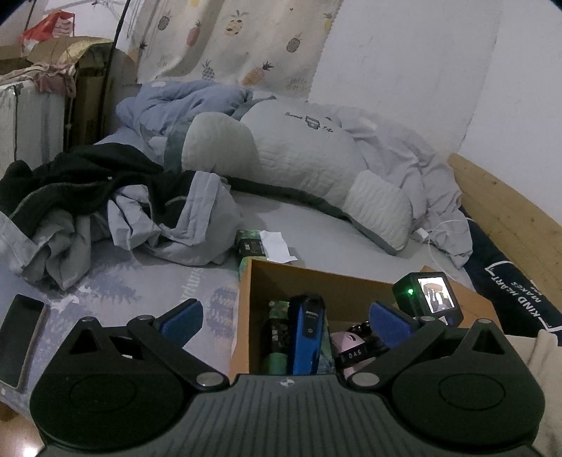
Which is the more distant of the spot at (93, 81) and the spot at (469, 107)? Answer: the spot at (469, 107)
Estimate how far the spot at (100, 63) lies from the spot at (176, 31) in the physical scene. In metres, please. Answer: 0.420 metres
The spot at (333, 251) nearer to the lens than the spot at (439, 219)? (Y/N) Answer: Y
Please estimate how far the spot at (93, 81) lies from the spot at (410, 149). In metres, please. Answer: 1.553 metres
What's the depth to the spot at (176, 31)? In metres, please. Answer: 0.903 metres
please estimate depth for the spot at (410, 149)
In metres, please. Answer: 1.070 metres
How far is the spot at (100, 63) from me, looking through this camera? In metres, please. Answer: 0.816 metres
